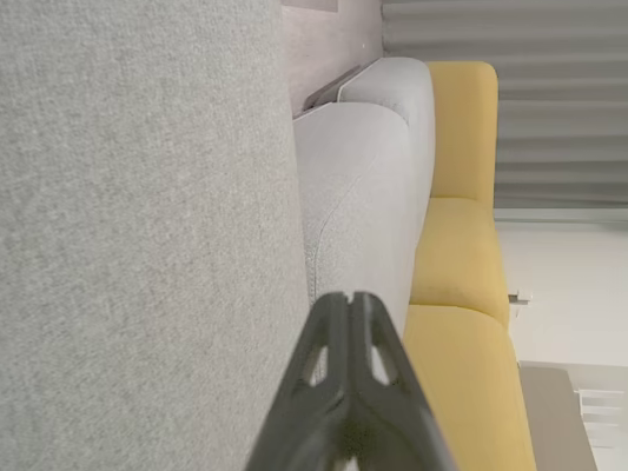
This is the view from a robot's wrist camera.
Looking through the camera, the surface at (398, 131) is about 1.4 m away.
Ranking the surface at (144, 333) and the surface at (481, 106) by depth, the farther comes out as the surface at (481, 106).
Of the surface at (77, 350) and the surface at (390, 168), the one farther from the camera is the surface at (390, 168).
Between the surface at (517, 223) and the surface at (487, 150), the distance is 0.8 m.
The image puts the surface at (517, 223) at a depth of 3.5 m.
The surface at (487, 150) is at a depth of 2.8 m.
